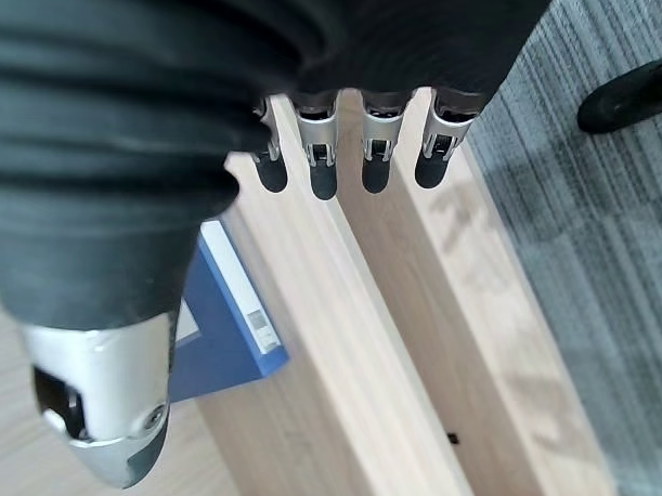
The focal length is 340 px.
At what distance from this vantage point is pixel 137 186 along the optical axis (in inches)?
1.82

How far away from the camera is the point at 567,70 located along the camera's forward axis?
54.1 cm

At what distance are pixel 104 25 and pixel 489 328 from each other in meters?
0.670

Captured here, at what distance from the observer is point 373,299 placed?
0.281 m

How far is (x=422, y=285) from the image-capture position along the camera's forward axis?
0.658 metres

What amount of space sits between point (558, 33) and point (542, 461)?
701 millimetres

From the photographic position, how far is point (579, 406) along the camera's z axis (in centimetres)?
56.8

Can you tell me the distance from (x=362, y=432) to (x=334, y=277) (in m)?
0.150

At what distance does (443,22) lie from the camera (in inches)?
2.51

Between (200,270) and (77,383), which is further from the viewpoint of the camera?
(200,270)

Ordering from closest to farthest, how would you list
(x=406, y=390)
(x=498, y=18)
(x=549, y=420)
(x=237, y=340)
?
(x=498, y=18) < (x=406, y=390) < (x=237, y=340) < (x=549, y=420)

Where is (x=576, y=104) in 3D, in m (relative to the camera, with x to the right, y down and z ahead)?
(0.367, -0.214, 0.543)

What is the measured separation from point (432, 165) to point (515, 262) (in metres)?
0.493

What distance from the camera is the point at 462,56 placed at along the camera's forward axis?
0.249 feet

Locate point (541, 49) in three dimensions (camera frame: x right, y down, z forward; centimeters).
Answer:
(31.8, -30.1, 55.1)

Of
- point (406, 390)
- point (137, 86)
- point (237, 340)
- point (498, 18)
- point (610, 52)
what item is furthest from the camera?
point (610, 52)

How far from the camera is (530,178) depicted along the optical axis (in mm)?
596

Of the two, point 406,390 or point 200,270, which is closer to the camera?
point 406,390

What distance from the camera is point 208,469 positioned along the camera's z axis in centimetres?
42.9

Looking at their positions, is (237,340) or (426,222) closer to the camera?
(237,340)

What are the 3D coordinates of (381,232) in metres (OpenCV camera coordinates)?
(0.098, -0.030, 0.677)

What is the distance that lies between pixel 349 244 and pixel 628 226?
50.4 cm

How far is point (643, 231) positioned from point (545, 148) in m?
0.184
